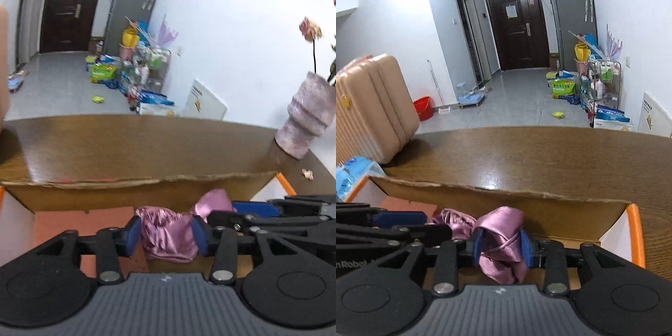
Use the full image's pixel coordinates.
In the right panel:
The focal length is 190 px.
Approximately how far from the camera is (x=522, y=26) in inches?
130.70

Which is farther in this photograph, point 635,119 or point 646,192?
point 635,119

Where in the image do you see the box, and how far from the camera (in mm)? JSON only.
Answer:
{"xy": [565, 215], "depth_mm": 160}

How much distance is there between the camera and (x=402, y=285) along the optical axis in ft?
0.159

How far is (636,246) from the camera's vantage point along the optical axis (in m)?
0.102

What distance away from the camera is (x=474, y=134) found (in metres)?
0.395

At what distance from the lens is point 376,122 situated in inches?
12.00

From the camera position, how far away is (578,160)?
11.06 inches

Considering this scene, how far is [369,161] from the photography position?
30.3cm

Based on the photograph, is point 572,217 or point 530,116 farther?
point 530,116

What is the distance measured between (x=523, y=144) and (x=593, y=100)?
1665mm

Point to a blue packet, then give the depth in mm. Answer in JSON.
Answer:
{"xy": [348, 173], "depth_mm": 270}

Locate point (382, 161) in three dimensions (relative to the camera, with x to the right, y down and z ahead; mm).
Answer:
(-261, -19, 355)

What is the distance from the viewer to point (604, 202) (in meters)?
0.138

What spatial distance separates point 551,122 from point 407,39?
2.237 m

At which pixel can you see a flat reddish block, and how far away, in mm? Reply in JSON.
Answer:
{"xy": [411, 205], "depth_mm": 219}

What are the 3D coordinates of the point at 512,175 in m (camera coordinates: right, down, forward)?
(0.012, 0.012, 0.279)

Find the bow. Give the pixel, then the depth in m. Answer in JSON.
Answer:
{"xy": [501, 233], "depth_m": 0.130}

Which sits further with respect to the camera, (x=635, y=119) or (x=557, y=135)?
(x=635, y=119)

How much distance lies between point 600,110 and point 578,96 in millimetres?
847

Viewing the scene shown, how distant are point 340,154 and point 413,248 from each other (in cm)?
50.1

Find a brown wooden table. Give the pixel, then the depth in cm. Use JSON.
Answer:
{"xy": [552, 160], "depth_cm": 29.1}

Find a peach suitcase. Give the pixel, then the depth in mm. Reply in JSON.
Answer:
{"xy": [364, 108], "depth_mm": 276}
